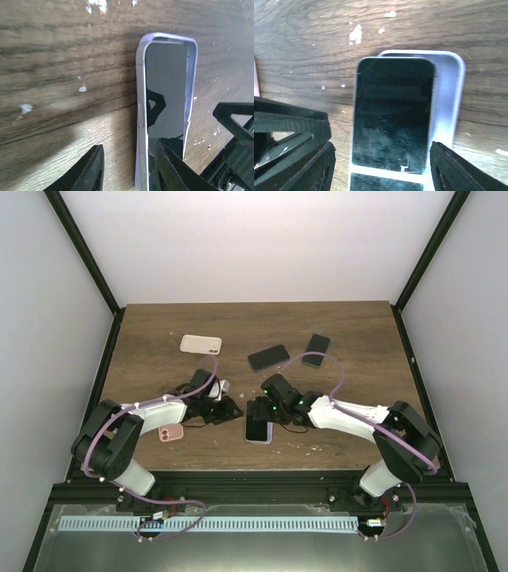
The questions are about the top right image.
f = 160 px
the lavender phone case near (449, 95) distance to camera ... 12.7 cm.
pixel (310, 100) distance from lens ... 20.8 cm.
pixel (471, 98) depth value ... 12.0 cm.
